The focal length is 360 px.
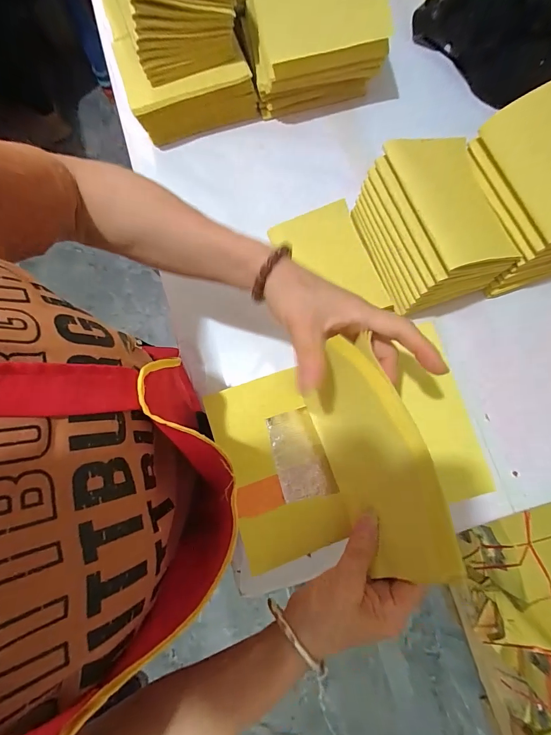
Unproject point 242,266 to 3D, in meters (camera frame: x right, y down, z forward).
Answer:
(-0.026, -0.080, 0.282)

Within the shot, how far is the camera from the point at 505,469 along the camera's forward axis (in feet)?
1.369

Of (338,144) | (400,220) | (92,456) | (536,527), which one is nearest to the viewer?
(92,456)

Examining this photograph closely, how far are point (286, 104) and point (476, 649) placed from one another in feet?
4.965

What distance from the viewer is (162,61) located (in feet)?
1.454

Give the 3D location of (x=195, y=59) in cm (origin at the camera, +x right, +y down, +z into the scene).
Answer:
(-10.2, -39.4, 45.5)

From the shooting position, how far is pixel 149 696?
276mm

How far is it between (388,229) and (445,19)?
1.256 feet

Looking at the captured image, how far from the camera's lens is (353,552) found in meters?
0.258

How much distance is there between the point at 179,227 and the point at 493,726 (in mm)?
1689

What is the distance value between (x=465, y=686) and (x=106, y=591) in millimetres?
1506

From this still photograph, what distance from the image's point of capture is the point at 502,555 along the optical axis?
842mm

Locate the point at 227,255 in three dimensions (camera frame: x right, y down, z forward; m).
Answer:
(-0.038, -0.088, 0.279)

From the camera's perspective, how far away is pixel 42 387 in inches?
6.45

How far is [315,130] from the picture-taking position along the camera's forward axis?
524 mm

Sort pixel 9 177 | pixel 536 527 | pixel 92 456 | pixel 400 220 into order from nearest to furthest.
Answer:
pixel 92 456 → pixel 9 177 → pixel 400 220 → pixel 536 527

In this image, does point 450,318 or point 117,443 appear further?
point 450,318

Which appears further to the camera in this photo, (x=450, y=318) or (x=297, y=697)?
(x=297, y=697)

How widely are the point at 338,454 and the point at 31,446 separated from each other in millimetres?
210

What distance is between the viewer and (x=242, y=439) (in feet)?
1.029

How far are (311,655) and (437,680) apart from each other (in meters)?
1.306

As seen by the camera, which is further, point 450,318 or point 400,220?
point 450,318

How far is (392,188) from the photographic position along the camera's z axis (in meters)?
0.398
